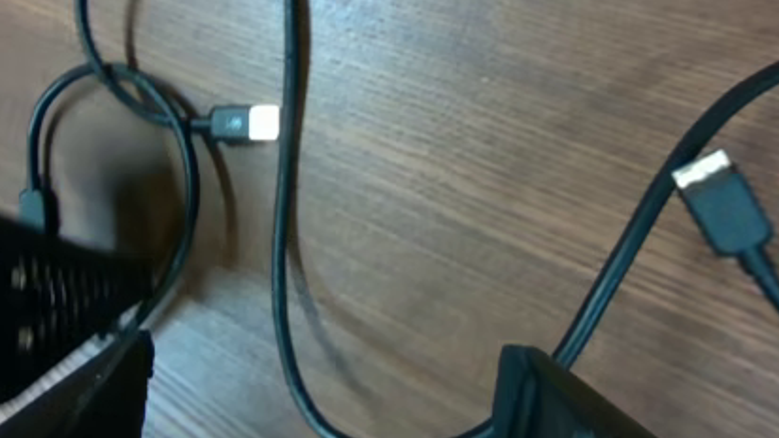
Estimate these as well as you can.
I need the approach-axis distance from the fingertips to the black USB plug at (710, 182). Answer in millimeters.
66 mm

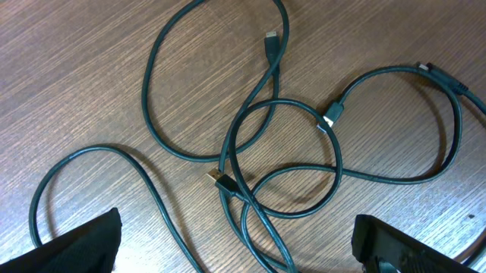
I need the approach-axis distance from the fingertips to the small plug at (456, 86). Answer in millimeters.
172 mm

